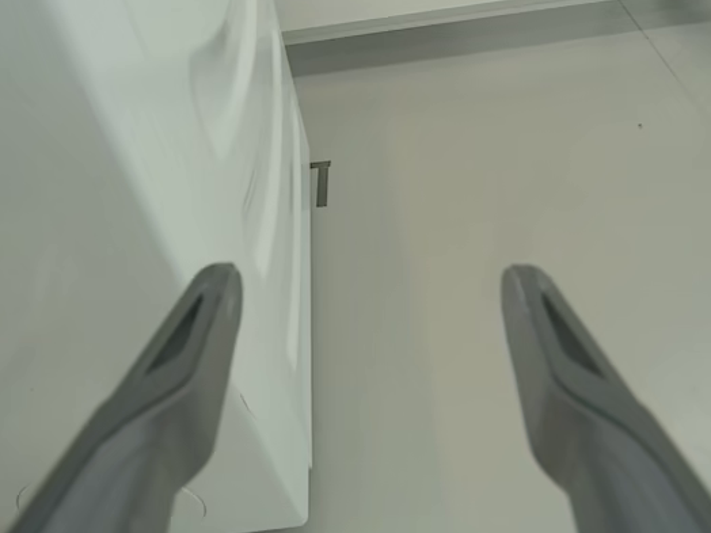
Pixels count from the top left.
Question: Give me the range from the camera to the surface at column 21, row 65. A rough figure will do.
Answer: 7 inches

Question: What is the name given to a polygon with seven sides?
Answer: A heptagon

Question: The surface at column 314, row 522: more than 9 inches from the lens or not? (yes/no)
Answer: yes

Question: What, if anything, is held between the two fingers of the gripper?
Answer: Nothing

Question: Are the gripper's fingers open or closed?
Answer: Open

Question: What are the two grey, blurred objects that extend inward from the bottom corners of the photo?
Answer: They are the two fingers of the gripper.

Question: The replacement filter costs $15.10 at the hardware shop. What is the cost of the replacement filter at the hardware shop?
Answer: The replacement filter costs $15.10.

